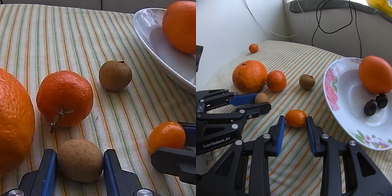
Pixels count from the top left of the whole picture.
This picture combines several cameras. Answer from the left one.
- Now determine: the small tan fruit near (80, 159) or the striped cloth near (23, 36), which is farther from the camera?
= striped cloth
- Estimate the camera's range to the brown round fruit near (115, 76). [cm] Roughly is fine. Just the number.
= 16
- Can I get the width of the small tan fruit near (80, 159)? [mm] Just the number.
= 25
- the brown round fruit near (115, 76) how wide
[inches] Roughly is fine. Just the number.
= 1
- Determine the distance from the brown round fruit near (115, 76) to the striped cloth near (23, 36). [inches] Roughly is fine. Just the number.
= 4
